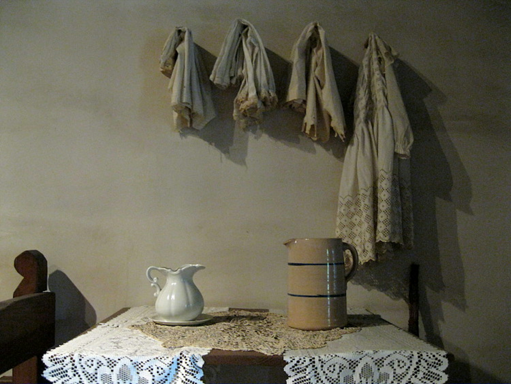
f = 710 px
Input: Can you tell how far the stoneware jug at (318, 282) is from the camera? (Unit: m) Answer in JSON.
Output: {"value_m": 1.63}
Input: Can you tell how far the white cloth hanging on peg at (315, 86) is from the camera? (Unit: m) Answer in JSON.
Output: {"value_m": 2.04}
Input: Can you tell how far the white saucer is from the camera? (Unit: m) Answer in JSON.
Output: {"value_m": 1.67}
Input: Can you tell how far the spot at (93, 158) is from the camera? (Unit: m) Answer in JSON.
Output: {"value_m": 2.12}
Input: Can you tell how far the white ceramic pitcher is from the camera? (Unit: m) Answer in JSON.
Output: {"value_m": 1.67}
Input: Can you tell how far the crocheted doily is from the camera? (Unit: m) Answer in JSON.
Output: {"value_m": 1.59}
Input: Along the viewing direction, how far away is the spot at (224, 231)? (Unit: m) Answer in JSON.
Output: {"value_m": 2.09}
